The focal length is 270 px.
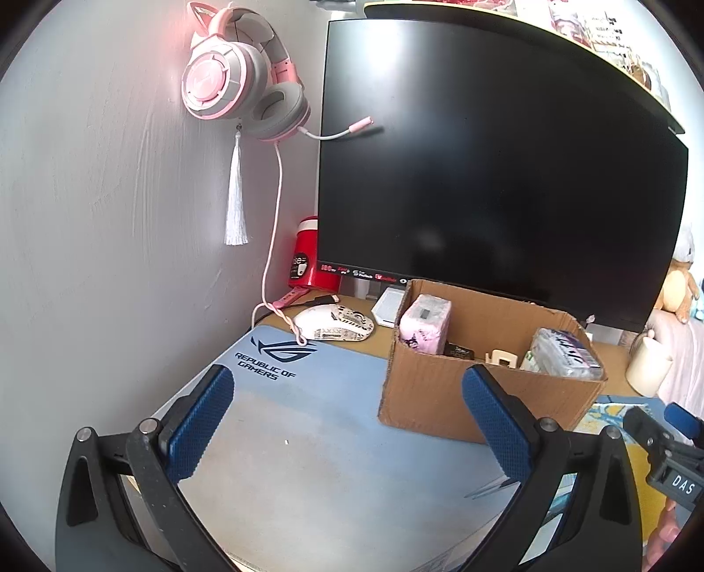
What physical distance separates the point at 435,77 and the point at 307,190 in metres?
0.356

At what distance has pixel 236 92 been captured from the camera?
195 millimetres

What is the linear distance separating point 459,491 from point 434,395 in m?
0.099

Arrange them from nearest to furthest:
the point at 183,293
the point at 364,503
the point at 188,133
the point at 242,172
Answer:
the point at 364,503 → the point at 188,133 → the point at 183,293 → the point at 242,172

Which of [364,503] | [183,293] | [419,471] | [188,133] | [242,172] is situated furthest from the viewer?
[242,172]

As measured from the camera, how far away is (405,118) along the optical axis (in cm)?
26.6

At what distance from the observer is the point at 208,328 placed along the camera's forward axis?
34.7cm

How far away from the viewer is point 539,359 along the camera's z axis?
227 millimetres

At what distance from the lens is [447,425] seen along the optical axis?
0.713 ft

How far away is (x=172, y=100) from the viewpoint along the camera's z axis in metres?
0.193

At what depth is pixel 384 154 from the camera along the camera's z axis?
11.55 inches

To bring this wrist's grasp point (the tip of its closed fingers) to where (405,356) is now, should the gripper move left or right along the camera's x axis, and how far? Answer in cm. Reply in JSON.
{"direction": "right", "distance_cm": 4.5}

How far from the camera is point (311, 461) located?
20.6 centimetres

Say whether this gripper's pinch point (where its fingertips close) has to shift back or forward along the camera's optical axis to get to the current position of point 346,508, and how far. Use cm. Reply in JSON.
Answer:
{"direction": "forward", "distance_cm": 3.4}

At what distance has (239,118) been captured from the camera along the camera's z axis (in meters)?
0.284

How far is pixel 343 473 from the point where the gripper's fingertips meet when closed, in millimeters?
143

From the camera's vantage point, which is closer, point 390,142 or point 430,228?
point 390,142

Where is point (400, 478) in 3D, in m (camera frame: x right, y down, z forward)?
(0.046, 0.167, 0.193)

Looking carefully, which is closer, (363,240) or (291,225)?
(363,240)

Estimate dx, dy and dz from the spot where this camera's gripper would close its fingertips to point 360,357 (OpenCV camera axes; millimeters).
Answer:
(17, 58, 223)

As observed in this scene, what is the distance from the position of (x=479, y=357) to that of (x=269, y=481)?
1.019 ft

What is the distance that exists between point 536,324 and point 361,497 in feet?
0.985

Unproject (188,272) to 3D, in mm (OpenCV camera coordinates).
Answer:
(-199, -20, 297)

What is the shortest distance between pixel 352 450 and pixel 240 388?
0.471 ft

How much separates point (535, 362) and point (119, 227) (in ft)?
1.469

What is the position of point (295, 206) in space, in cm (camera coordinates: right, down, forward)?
(-10.3, -15.8, 50.1)

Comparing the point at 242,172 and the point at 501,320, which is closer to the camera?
the point at 501,320
